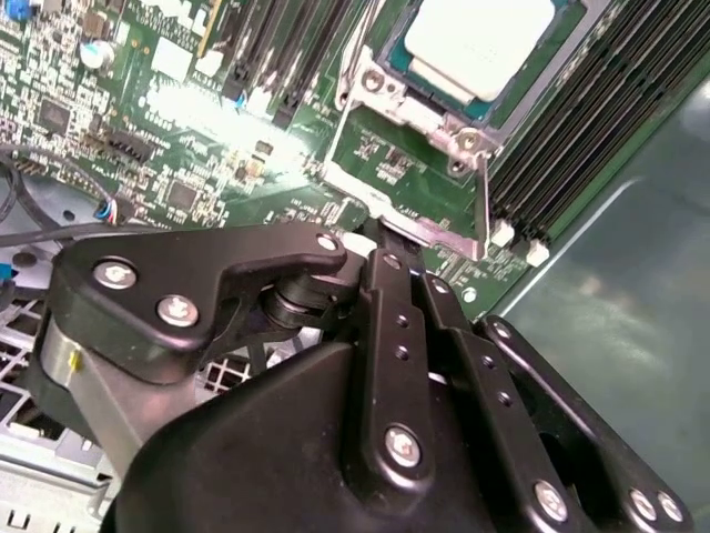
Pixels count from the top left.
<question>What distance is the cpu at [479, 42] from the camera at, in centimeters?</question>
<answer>Roughly 16.1 cm from the viewpoint.</answer>
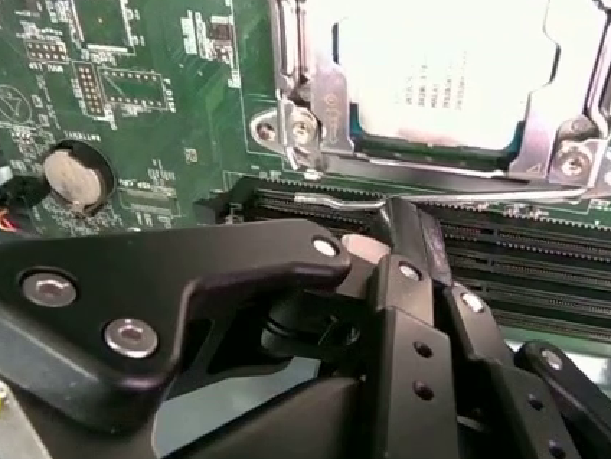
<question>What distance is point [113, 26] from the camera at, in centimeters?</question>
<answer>Roughly 16.4 cm from the viewpoint.</answer>
